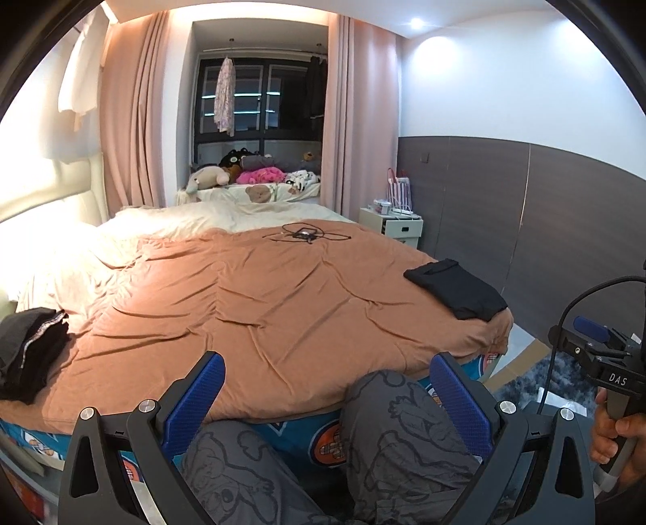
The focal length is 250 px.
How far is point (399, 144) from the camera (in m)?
1.896
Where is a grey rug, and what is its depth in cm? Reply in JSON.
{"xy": [525, 385], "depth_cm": 74.2}
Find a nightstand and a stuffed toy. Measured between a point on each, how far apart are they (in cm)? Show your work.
Nightstand: pixel (404, 228), depth ≈ 178.4 cm
Stuffed toy: pixel (265, 175), depth ≈ 183.9 cm
Gap in the image plane ≈ 116.9 cm
Depth gap = 183.9 - 178.4 = 5.5 cm
Straight-line distance = sqrt(gap in the image plane^2 + depth gap^2) = sqrt(116.9^2 + 5.5^2) = 117.0 cm
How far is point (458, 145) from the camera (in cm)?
137.1
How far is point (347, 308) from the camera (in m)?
0.593
